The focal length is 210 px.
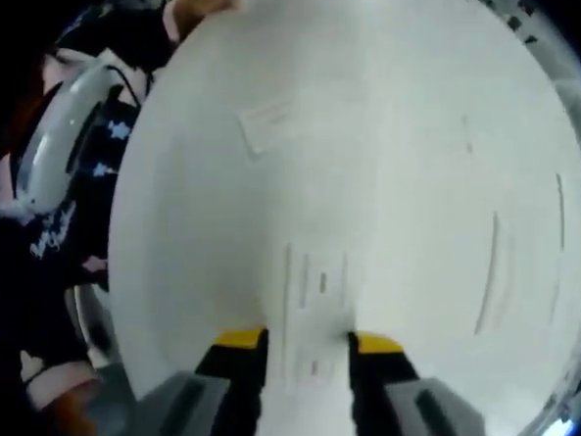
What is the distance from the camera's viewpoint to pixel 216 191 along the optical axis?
0.12 m

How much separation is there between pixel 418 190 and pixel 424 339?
0.10 metres

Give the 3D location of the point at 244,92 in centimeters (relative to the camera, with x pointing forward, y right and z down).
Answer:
(13.0, -3.5, -9.3)

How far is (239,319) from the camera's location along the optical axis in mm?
112

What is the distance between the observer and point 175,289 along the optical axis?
11.7cm

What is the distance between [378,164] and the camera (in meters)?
0.12

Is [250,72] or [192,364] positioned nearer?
[192,364]

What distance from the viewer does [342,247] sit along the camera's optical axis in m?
0.11

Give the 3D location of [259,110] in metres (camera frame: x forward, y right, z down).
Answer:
(0.127, -0.022, -0.074)

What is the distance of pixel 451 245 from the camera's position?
0.358ft

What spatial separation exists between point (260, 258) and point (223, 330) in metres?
0.05

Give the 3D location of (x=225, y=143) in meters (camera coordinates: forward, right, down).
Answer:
(0.125, -0.043, -0.049)

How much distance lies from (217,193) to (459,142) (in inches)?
7.27

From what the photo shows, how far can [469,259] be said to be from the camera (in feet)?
0.35

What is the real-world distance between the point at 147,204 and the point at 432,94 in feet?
0.80

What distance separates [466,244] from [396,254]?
2.51 inches

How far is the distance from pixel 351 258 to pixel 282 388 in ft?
0.33

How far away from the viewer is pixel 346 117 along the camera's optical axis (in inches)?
4.84

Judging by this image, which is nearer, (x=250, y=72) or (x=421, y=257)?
(x=421, y=257)

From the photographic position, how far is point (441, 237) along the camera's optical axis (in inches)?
4.34

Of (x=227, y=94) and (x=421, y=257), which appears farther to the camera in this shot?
(x=227, y=94)
